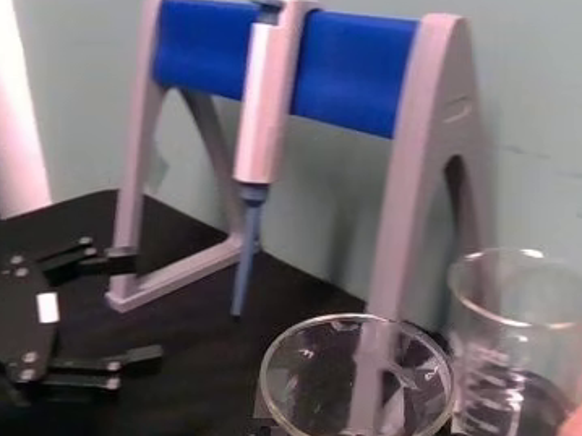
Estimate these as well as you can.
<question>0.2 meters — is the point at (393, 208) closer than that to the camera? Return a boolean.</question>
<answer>False</answer>
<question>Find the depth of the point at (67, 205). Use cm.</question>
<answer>80.4 centimeters from the camera.</answer>
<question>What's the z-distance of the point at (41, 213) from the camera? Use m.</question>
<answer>Roughly 0.782 meters.</answer>
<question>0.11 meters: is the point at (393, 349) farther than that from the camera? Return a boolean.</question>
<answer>True</answer>
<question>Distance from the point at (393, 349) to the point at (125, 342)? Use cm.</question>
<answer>Roughly 41.6 centimeters.</answer>
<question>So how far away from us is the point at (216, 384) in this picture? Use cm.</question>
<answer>It's roughly 48.7 centimeters from the lens.</answer>
